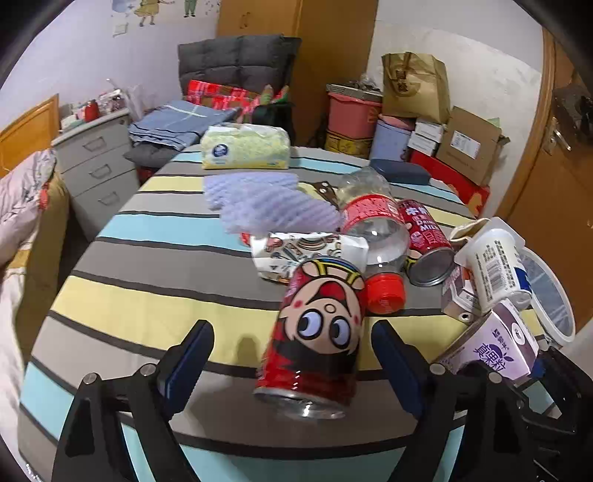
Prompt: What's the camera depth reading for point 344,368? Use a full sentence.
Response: The depth of point 344,368 is 3.6in.

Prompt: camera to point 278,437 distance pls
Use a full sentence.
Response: The camera is separated from point 278,437 by 3.8in.

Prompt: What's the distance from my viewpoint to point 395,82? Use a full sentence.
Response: The camera sees point 395,82 at a depth of 25.4in.

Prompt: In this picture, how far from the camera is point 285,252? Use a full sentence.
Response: Relative to the camera, point 285,252 sits at a depth of 5.9in.

